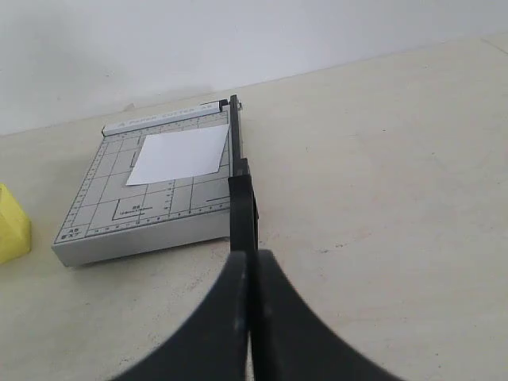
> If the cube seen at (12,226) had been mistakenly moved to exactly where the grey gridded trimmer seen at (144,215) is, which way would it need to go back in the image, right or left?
left
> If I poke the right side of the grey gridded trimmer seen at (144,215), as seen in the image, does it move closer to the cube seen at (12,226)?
yes
